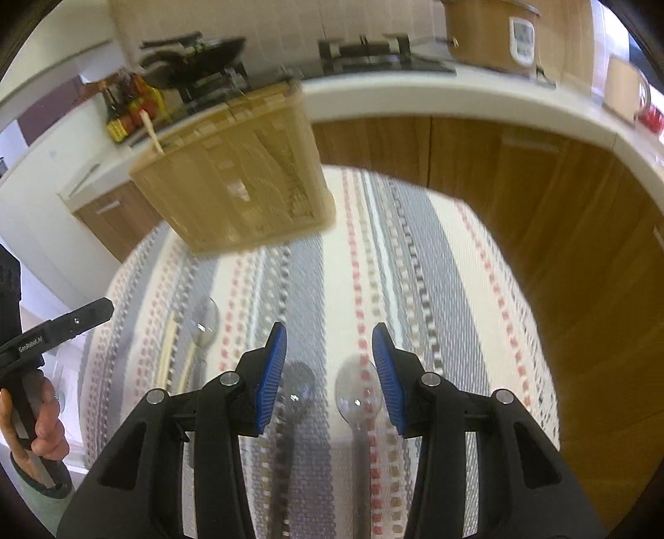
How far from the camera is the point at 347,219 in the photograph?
27.2 cm

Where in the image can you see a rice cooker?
(490, 32)

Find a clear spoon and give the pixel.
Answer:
(358, 393)

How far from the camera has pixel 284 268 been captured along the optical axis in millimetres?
252

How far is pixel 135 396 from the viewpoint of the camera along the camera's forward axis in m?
0.195

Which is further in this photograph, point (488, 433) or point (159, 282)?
point (159, 282)

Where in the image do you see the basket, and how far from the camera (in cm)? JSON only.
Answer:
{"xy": [236, 186], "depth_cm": 20.9}

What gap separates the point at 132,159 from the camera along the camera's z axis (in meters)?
0.367

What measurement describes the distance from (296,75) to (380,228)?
38.7 centimetres

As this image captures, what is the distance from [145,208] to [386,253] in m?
0.592

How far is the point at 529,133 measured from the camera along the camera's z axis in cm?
29.1

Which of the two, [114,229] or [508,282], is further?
[114,229]

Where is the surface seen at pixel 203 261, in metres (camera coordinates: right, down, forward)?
(-0.156, -0.010, 0.285)

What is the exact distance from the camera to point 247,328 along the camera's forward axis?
0.724 ft

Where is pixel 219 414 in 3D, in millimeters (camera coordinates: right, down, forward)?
(-33, 42, 61)

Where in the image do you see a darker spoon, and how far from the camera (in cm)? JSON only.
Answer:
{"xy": [297, 385], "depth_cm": 18.3}

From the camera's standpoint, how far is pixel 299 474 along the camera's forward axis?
0.464 feet

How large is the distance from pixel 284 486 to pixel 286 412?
0.206 feet

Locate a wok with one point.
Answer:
(199, 49)

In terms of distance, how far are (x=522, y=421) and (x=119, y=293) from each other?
0.455 metres

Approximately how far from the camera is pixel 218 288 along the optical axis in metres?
0.256

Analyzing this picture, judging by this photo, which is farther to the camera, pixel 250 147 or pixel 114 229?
pixel 114 229
